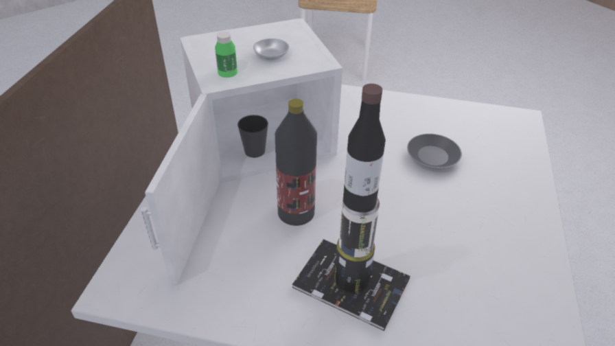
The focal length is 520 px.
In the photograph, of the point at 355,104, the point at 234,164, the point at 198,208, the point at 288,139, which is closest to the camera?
the point at 288,139

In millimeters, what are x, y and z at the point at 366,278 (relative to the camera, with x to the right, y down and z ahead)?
(118, 209, 1022)

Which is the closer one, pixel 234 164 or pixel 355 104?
pixel 234 164

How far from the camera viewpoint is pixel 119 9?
4.683 ft

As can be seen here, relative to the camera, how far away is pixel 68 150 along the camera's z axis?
130.6 cm

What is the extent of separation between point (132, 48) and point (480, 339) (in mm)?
1222

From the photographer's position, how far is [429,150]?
139.2 centimetres

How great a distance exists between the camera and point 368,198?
87.0 centimetres

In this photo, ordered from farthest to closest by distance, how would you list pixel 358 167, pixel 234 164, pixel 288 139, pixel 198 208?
pixel 234 164
pixel 198 208
pixel 288 139
pixel 358 167

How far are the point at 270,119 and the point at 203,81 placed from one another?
1.132ft

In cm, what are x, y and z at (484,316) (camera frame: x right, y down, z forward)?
(34.9, 28.4, 101.8)

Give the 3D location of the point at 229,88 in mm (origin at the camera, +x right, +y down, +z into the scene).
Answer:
(-170, -183, 1125)

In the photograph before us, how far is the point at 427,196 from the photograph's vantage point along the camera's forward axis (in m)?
1.265

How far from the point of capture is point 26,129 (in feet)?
3.752

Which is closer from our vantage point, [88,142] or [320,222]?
[320,222]

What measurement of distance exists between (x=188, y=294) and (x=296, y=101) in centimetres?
44.7

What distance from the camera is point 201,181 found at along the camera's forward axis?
3.748ft

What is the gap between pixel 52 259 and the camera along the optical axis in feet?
4.300

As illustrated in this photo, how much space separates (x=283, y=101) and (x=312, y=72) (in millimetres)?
357

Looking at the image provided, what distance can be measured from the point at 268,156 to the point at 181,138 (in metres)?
0.374

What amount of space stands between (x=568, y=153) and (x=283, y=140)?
2134mm

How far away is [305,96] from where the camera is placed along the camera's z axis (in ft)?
4.764

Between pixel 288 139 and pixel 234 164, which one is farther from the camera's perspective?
pixel 234 164
